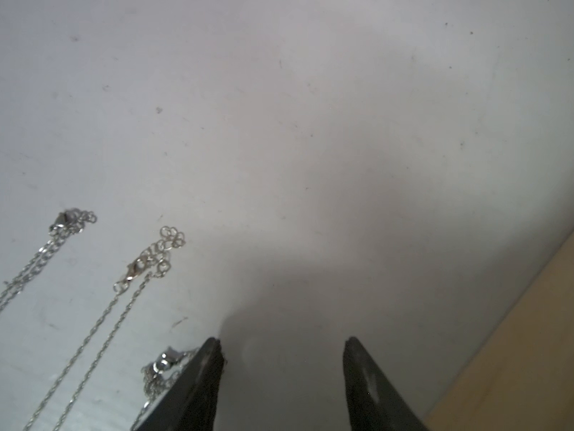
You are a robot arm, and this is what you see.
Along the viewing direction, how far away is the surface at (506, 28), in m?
About 0.165m.
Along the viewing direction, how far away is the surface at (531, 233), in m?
About 0.136m.
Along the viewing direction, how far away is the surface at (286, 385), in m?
About 0.101m.
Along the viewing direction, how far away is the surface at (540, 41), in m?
About 0.168m.
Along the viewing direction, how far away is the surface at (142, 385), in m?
About 0.093m.
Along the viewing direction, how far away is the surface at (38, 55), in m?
About 0.108m.
